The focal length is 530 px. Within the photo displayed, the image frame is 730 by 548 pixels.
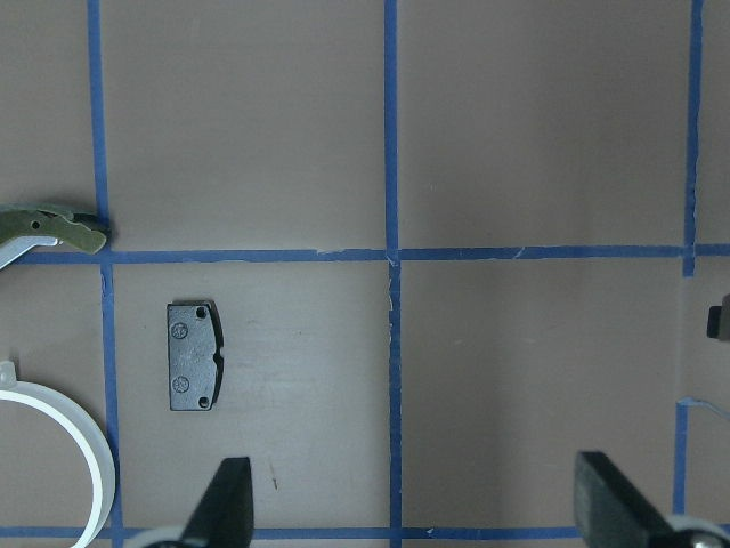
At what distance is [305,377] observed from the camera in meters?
0.445

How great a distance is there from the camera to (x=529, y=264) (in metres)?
0.435

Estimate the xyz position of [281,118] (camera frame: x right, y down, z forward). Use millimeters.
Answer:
(-72, -126, 429)

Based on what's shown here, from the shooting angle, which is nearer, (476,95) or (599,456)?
(599,456)

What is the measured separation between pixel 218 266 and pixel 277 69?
0.168 metres

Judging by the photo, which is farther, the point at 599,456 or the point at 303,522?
the point at 303,522

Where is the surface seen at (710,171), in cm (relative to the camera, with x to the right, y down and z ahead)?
(27.6, -8.2, 42.7)

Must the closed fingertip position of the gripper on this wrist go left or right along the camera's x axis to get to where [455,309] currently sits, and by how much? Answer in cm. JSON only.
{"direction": "right", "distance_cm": 5.9}

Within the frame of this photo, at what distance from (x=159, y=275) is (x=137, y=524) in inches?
8.58

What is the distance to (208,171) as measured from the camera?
0.433m

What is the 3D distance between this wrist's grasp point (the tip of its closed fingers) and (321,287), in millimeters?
287

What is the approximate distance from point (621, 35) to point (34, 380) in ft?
1.843

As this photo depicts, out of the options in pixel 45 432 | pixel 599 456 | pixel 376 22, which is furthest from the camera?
pixel 45 432

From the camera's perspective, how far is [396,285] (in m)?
0.438

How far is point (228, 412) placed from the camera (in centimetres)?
44.8

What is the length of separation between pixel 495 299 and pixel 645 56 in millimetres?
228

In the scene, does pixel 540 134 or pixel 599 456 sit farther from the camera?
pixel 540 134

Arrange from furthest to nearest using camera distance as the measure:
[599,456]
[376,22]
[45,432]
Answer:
[45,432]
[376,22]
[599,456]

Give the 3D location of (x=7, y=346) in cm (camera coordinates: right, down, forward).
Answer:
(-30.8, 6.2, 44.5)

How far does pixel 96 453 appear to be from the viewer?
43.1 cm

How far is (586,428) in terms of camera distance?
445 mm

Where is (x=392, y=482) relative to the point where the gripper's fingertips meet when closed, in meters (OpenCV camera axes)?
(0.008, 0.120, 0.290)

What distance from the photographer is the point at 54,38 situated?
1.398 ft

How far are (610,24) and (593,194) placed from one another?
135mm

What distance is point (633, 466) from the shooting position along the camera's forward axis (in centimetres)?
44.7

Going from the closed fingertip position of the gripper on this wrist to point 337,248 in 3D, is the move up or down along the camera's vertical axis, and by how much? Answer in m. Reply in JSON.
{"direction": "up", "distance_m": 0.079}

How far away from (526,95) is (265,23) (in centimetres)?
21.8
